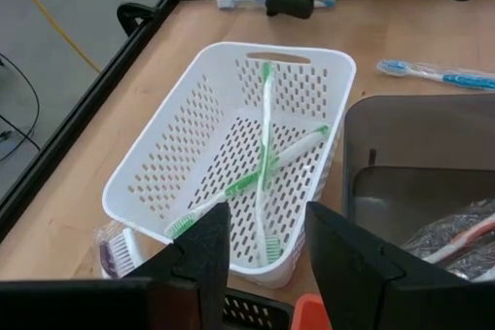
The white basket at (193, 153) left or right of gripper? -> left
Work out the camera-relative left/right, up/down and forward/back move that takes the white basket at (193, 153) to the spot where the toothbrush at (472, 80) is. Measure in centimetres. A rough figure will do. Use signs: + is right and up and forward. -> (27, 7, -1)
